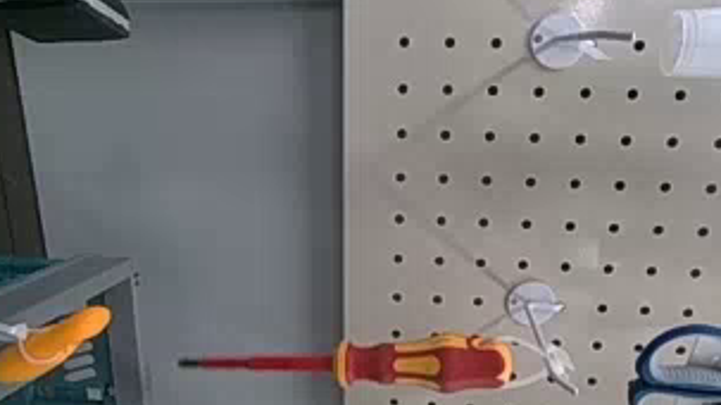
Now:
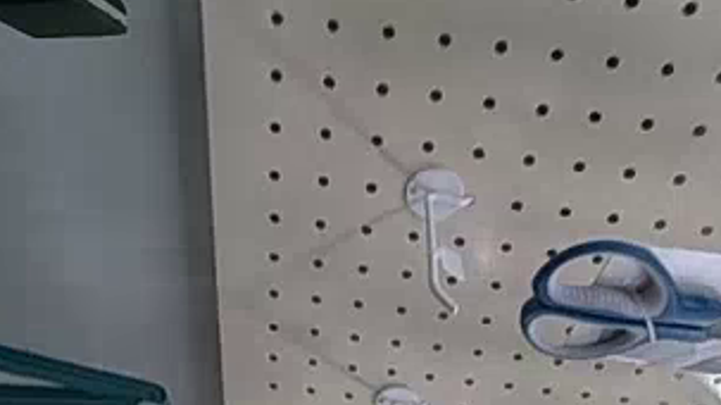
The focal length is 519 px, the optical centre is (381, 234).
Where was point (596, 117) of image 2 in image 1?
[659, 230]
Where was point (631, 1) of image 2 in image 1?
[672, 141]
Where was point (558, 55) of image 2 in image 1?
[620, 186]
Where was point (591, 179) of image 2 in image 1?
[663, 281]
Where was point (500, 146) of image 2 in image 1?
[583, 259]
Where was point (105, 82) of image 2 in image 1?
[257, 233]
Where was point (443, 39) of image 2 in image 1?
[529, 181]
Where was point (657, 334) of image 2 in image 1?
out of view
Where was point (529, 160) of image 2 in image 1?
[608, 269]
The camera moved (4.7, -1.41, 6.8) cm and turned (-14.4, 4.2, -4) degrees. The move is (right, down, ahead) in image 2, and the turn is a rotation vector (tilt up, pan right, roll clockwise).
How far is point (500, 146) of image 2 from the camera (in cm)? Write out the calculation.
Same point in image 1: (583, 259)
Lens distortion: small
Corrected for the turn = (583, 259) rotated by (14.4, -4.2, 4) degrees = (545, 141)
Disparity in x = 545 - 500 = 45 px
Pixels from centre = 545 - 381 = 164 px
Depth = (focal length * move right - pixels from centre * move ahead) / disparity = (519 * 4.7 - 164 * 6.8) / 45 = (2439.3 - 1115.2) / 45 = 1324.1 / 45 = 29.4 cm
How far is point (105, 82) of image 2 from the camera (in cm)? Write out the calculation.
Same point in image 1: (257, 233)
Lens distortion: small
Corrected for the turn = (257, 233) rotated by (14.4, -4.2, 4) degrees = (216, 88)
Disparity in x = 216 - 105 = 111 px
Pixels from centre = 216 - 381 = -165 px
Depth = (focal length * move right - pixels from centre * move ahead) / disparity = (519 * 4.7 - (-165) * 6.8) / 111 = (2439.3 - (-1122)) / 111 = 3561.3 / 111 = 32.1 cm
